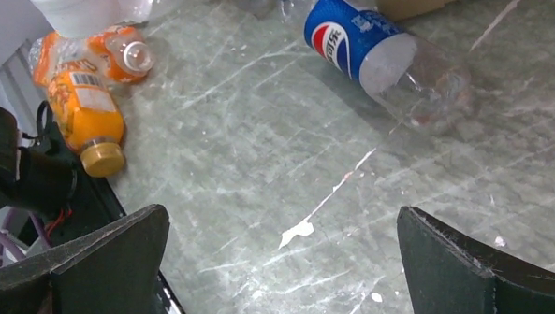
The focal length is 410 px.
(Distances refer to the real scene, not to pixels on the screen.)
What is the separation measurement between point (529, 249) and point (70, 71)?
1.539ft

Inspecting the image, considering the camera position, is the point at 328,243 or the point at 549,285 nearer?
the point at 549,285

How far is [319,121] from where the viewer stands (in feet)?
1.208

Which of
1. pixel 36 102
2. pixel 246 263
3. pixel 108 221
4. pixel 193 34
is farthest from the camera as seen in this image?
pixel 36 102

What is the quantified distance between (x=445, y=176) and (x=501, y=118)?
6.1 centimetres

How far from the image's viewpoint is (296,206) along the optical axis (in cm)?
34.8

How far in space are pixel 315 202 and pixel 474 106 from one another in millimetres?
149

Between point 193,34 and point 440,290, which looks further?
point 193,34

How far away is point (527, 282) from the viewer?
0.074 metres

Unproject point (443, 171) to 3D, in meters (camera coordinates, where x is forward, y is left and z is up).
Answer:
(0.305, -0.127, -0.011)

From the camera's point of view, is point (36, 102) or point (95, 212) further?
point (36, 102)

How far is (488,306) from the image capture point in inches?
3.03

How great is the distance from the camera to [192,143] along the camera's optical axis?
425 mm

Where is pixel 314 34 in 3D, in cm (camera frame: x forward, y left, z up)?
(34.4, -3.1, 10.4)

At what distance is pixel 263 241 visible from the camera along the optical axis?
1.148 ft

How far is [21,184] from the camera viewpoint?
39.9 centimetres

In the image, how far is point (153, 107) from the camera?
0.469m

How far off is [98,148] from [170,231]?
0.391ft

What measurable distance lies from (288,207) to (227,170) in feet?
0.254

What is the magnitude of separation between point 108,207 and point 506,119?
1.281 feet

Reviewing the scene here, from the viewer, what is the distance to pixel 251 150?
1.278 ft

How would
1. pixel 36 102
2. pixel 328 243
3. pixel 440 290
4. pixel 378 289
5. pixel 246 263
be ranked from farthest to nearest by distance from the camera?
pixel 36 102 → pixel 246 263 → pixel 328 243 → pixel 378 289 → pixel 440 290

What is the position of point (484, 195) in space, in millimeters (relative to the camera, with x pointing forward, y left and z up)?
(286, -150, -28)
